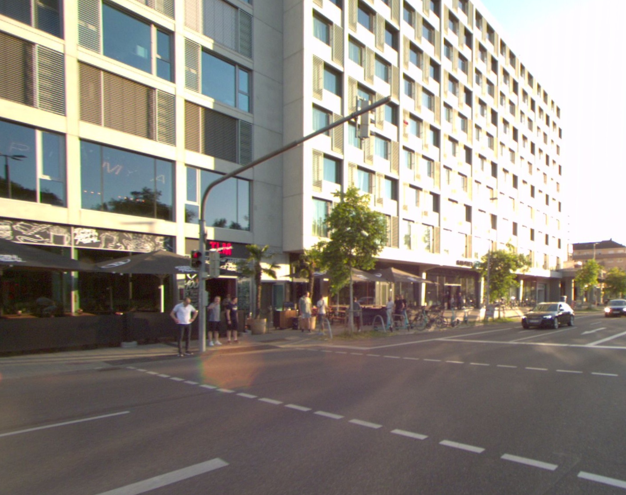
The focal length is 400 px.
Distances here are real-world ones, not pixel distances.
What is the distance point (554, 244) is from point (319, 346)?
173 feet

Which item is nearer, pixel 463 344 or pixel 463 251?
pixel 463 344

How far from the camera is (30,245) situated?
19.0 m

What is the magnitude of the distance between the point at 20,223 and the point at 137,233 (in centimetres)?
391

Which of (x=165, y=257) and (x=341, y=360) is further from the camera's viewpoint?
(x=165, y=257)

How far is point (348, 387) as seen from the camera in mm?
7713

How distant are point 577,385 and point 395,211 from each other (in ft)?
80.3

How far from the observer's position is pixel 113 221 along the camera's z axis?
2067cm

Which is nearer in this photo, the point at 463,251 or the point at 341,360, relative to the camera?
the point at 341,360

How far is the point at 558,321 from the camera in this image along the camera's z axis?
18.9 metres

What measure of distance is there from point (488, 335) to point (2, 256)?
17.7 meters

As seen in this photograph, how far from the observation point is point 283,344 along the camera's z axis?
16.1m

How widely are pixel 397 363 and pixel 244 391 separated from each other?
13.6 feet

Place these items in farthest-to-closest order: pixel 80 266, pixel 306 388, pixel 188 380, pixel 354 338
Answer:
1. pixel 354 338
2. pixel 80 266
3. pixel 188 380
4. pixel 306 388

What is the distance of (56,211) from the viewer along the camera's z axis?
1947cm

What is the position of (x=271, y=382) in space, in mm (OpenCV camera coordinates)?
(-803, 2915, 8905)

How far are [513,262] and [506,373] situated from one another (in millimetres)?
20074

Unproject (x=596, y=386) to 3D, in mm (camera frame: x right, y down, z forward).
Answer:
(5208, 2493, 6212)

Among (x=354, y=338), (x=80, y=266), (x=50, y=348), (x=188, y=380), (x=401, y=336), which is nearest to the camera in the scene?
(x=188, y=380)

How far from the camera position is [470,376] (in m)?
7.81

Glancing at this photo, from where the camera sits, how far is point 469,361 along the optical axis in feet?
32.3

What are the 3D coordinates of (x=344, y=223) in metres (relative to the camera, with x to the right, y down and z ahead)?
(1.52, -1.01, 17.47)

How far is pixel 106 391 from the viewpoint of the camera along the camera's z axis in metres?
8.97
